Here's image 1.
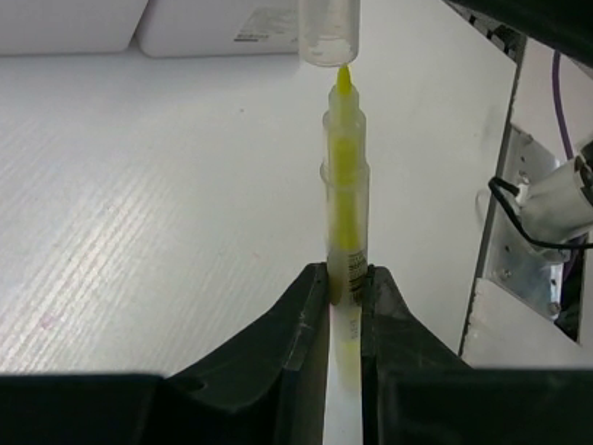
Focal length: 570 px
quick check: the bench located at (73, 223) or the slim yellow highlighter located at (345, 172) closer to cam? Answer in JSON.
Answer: {"value": "slim yellow highlighter"}
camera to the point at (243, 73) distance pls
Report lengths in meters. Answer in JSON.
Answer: {"value_m": 0.448}
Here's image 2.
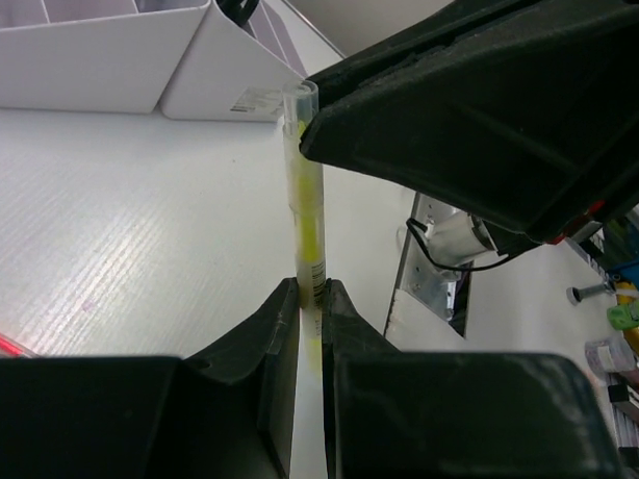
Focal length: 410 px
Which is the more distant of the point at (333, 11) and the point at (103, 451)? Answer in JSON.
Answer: {"value": "point at (333, 11)"}
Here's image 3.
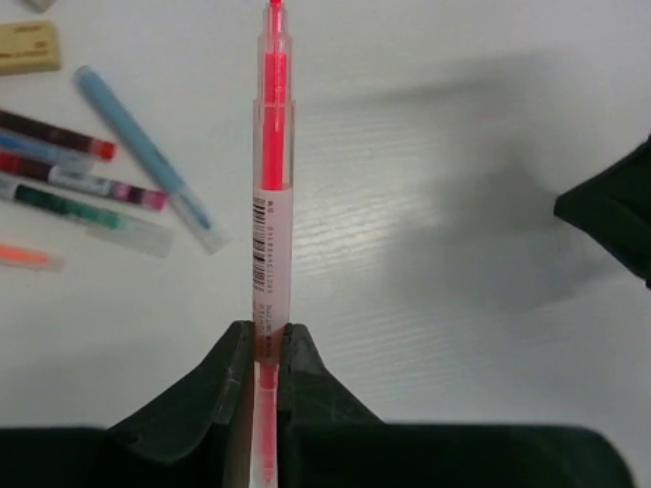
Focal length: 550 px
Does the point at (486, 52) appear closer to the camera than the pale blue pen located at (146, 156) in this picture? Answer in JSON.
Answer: {"value": false}
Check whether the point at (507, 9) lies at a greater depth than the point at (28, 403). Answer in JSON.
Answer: {"value": true}
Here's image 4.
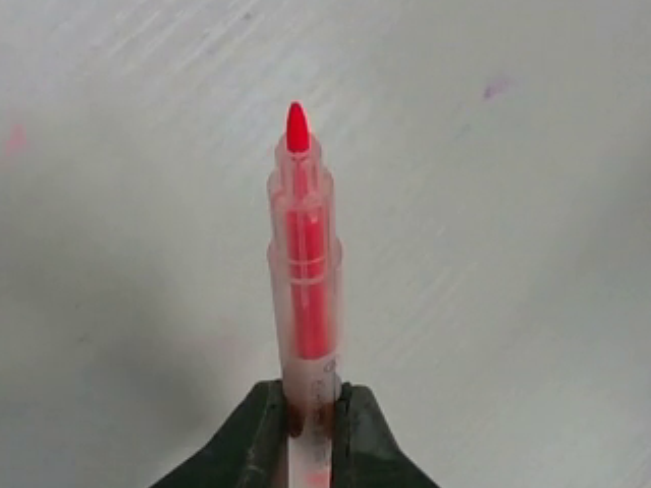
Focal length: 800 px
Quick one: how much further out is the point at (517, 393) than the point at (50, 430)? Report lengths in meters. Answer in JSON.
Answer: {"value_m": 0.068}
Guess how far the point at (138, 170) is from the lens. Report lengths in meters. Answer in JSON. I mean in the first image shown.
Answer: {"value_m": 0.375}
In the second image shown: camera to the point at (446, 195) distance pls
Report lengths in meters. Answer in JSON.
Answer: {"value_m": 0.113}
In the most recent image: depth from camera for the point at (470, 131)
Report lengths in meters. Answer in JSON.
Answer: {"value_m": 0.193}
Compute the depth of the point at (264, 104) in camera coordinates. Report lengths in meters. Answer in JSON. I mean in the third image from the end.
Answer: {"value_m": 0.435}
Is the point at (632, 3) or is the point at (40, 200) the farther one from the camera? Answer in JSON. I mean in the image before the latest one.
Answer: {"value": "point at (632, 3)"}
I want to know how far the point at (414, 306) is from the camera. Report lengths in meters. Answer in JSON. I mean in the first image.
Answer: {"value_m": 0.433}
